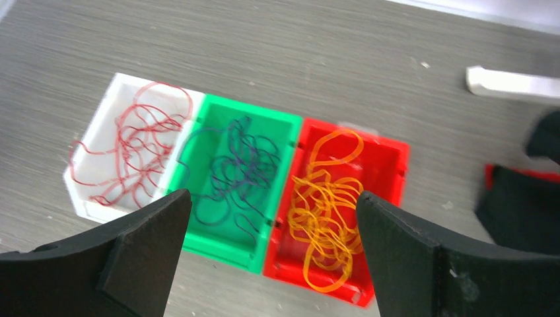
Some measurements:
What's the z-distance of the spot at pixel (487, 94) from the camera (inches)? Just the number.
15.8
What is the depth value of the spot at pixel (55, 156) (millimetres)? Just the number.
412
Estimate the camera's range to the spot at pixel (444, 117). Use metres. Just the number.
0.400
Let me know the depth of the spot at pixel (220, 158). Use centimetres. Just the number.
39.3
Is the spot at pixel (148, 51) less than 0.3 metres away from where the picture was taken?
no
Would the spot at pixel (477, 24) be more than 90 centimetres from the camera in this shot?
no
